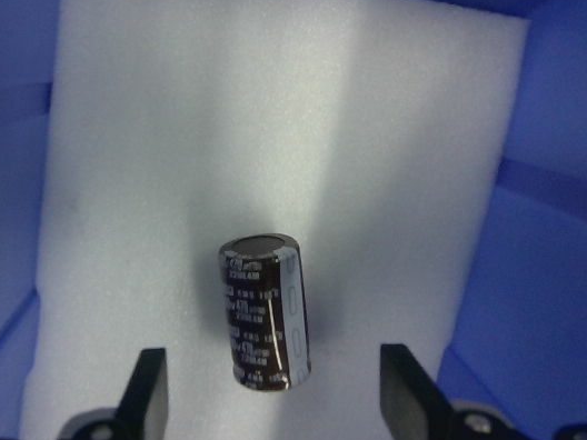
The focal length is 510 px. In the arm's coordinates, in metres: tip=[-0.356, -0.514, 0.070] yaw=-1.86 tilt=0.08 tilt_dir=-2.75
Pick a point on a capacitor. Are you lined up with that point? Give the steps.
Capacitor: pixel (261, 273)
Spot straight below the gripper: (262, 325)
Error right in the image ≈ -0.001 m
Error up in the image ≈ 0.020 m
Image right, in the arm's axes = (cos(yaw), sin(yaw)) = (cos(-1.86), sin(-1.86)) = (-0.285, -0.958)
Image up, in the arm's axes = (-sin(yaw), cos(yaw)) = (0.958, -0.285)
Move = error right × image right + error up × image up = -0.001 × (-0.285, -0.958) + 0.020 × (0.958, -0.285) = (0.019, -0.005) m
Target = tip + move = (-0.356, -0.514) + (0.019, -0.005) = (-0.337, -0.519) m
Distance to move = √(0.019² + (-0.005)²) = 0.01965 m
Lined up (within 0.02 m)? 0.01965 < 0.02, so yes
